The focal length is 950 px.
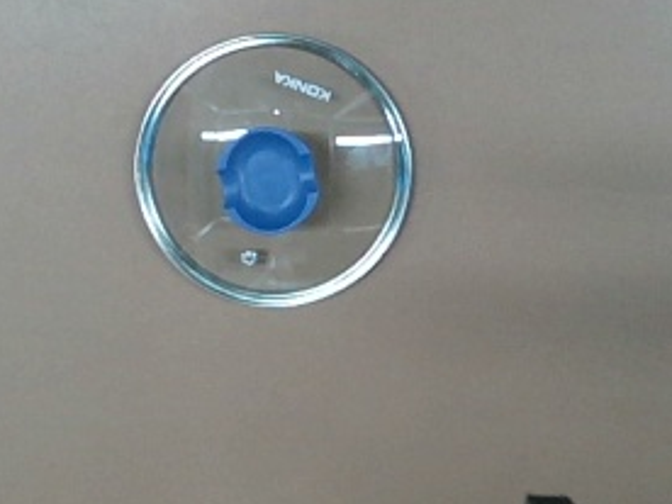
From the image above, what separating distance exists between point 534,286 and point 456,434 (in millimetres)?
110

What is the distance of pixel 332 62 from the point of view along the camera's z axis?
578 millimetres

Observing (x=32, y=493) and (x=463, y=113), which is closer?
(x=463, y=113)

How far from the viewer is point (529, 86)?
0.581 m

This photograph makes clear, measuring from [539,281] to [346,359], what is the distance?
13.3cm

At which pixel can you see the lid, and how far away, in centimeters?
(273, 171), 53.4 centimeters

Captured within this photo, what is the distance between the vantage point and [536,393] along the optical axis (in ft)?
2.038

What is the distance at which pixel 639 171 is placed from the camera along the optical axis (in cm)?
59.2

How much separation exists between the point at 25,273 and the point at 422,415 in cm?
27.3

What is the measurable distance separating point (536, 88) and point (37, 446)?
39.9cm

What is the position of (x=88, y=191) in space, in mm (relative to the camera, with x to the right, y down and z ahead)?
(-157, -39, 595)

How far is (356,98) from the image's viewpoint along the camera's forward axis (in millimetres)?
582

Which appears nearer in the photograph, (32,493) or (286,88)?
(286,88)

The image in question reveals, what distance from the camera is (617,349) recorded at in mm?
615

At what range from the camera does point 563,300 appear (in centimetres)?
60.9

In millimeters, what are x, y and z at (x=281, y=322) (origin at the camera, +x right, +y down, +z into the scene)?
(-36, 45, 612)

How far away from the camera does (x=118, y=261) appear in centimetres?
60.4

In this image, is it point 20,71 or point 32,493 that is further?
point 32,493
